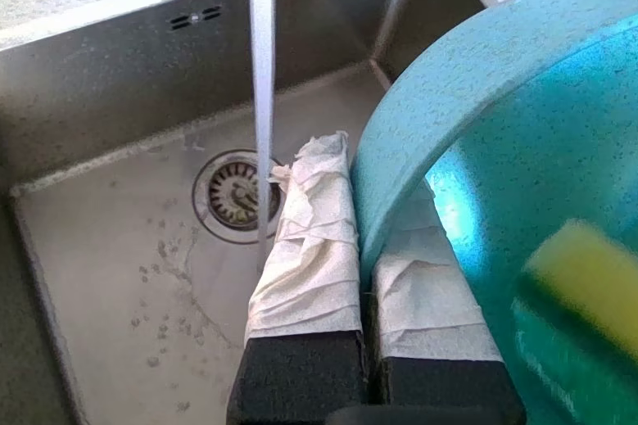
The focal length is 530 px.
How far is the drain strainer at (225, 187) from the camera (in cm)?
64.4
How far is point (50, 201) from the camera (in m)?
0.59
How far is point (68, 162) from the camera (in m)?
0.59
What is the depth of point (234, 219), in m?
0.61
